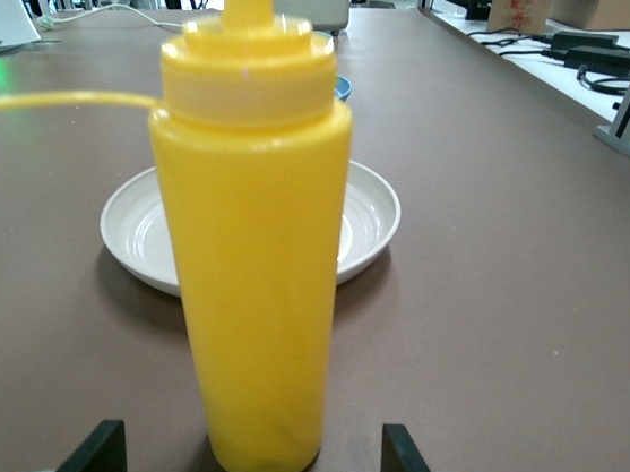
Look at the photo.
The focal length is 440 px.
<question>The plate at (134, 229) sideways from the fingers: how far in millimetres? No need to be exact.</question>
<answer>Left: 91 mm.</answer>
<question>What is the up/down distance the TCP must travel in the tool frame to align with the plate at (134, 229) in millimetres? No need to be exact.</question>
<answer>Up: 74 mm.</answer>
<question>In the image, to point at the yellow squeeze bottle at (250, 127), up or down for the end effector?</question>
<answer>Up.</answer>
<question>How far does the hand have to reach forward to get level with the plate at (134, 229) in millimetres? No need to be exact.</question>
<answer>140 mm.</answer>
